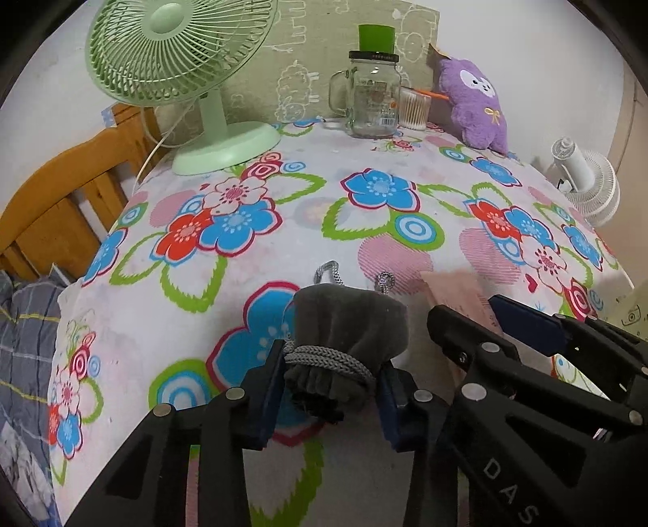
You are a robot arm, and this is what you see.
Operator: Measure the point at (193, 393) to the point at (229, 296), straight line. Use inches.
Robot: 2.6 in
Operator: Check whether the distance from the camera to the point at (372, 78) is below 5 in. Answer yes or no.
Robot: No
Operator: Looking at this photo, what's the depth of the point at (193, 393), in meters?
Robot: 0.112 m
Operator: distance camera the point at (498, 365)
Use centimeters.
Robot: 6.0 cm
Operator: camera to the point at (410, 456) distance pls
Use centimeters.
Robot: 9.3 cm
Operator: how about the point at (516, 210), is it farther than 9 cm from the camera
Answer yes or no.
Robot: Yes
